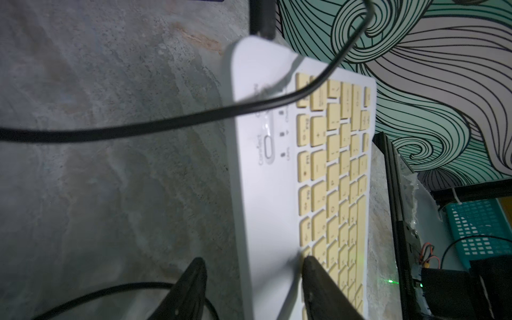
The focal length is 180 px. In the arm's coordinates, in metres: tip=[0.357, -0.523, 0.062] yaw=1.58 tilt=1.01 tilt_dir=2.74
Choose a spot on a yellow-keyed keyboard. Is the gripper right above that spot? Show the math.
Yellow-keyed keyboard: pixel (277, 194)
Going straight down, the gripper lands at: (252, 264)
Offset right in the image ≈ -0.011 m, after correcting for the viewing angle (in raw pixels, the point is right of the landing spot)
Offset up in the image ≈ 0.026 m
Image right, in the arm's axes = (cos(yaw), sin(yaw)) = (cos(1.58), sin(1.58)) = (-0.009, 1.000)
Image up, in the arm's axes = (-sin(yaw), cos(yaw)) = (-1.000, -0.009)
Move = offset right × image right + offset up × image up = -0.011 × (-0.009, 1.000) + 0.026 × (-1.000, -0.009) = (-0.026, -0.011) m
New position = tip + move = (0.357, -0.523) + (-0.026, -0.011) = (0.331, -0.534) m
Distance to move = √((-0.026)² + (-0.011)²) = 0.028 m
Lined up (within 0.02 m)? 0.028 ≥ 0.02, so no
